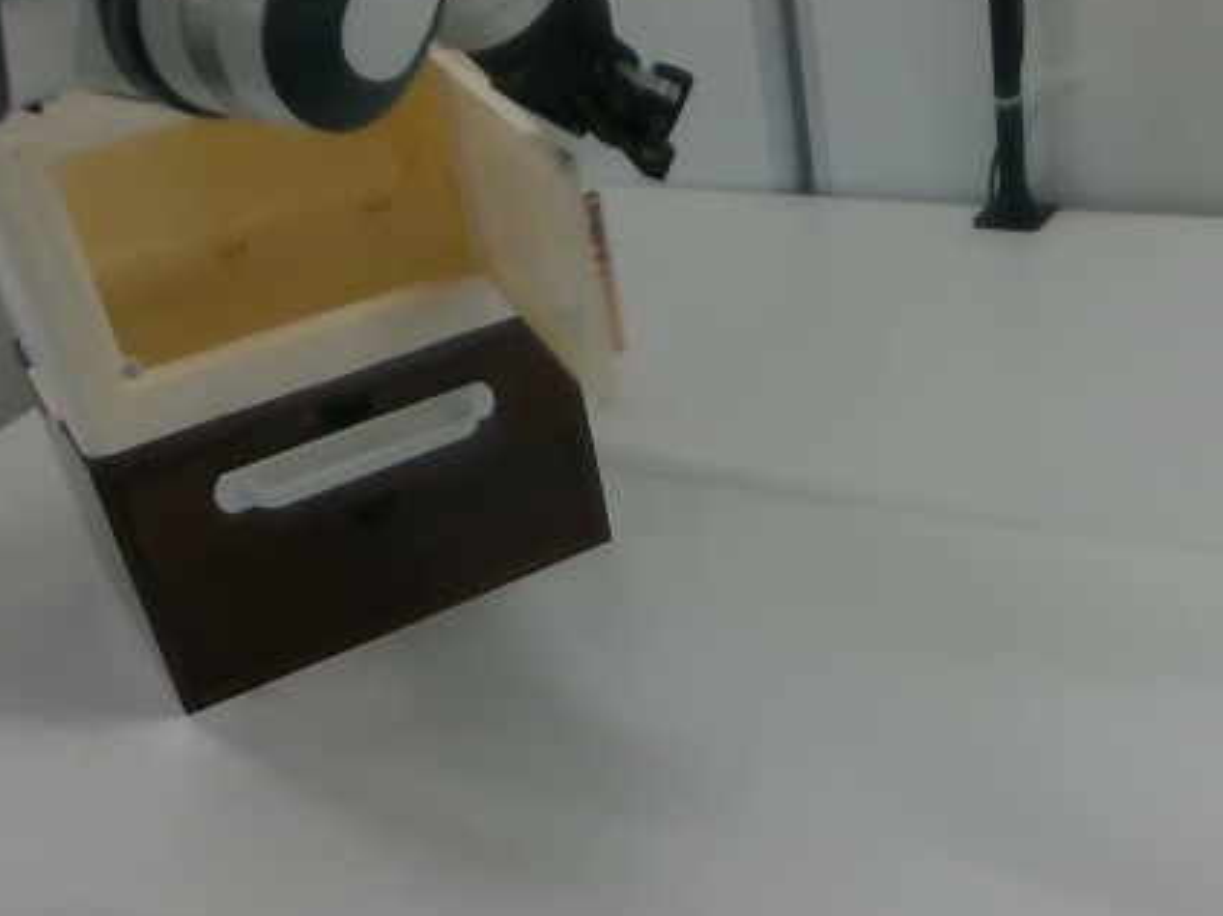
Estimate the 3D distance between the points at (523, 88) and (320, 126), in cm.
16.4
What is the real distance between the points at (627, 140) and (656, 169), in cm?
3.8
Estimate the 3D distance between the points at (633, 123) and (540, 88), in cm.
9.4
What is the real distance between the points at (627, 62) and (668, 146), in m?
0.093
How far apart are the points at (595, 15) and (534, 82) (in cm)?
4.5
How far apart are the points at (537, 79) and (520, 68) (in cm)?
1.2
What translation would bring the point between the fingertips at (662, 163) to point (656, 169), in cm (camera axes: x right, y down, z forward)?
-0.3, 0.7, -1.4
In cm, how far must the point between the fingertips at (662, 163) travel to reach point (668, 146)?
2.3
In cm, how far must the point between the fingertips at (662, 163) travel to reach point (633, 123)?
5.1
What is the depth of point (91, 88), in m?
0.789
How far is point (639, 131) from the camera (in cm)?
98.0
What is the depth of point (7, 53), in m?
0.736
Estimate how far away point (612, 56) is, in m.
0.909
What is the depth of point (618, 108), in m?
0.948
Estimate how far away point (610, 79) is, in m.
0.915
